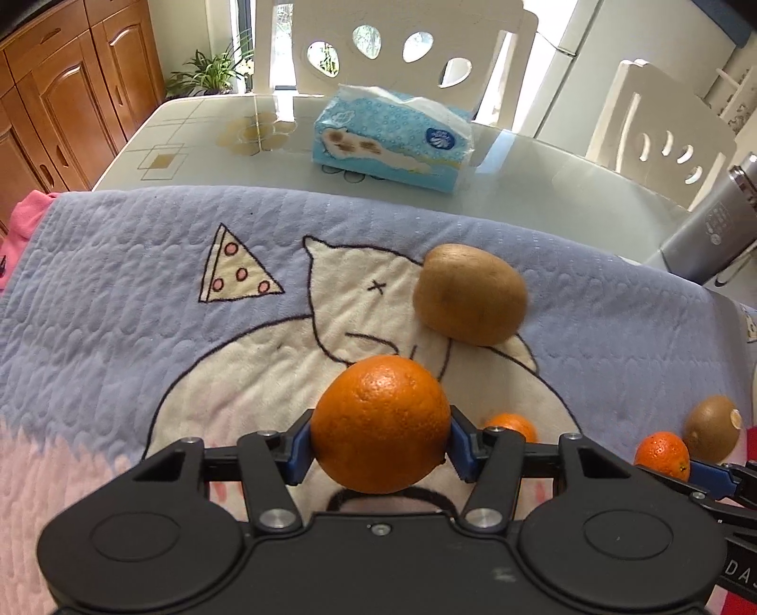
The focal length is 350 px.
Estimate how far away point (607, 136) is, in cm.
39.9
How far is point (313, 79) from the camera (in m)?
0.38
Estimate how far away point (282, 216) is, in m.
0.22
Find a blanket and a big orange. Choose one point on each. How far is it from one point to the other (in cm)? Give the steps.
Blanket: pixel (142, 294), depth ≈ 19.1 cm
Big orange: pixel (381, 426), depth ≈ 11.0 cm
Offset across the image ≈ 16.4 cm
Depth offset = 19.1 - 11.0 = 8.1 cm
Distance = sqrt(offset across the image^2 + depth offset^2) = sqrt(16.4^2 + 8.1^2) = 18.3 cm
